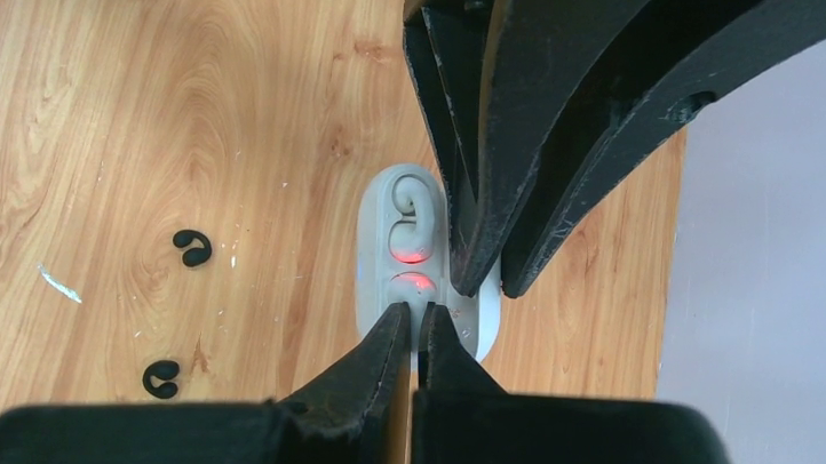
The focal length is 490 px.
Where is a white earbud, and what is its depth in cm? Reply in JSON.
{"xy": [412, 231], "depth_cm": 15.3}
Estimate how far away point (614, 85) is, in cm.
9.5
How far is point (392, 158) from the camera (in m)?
0.43
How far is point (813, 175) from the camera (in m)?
0.48
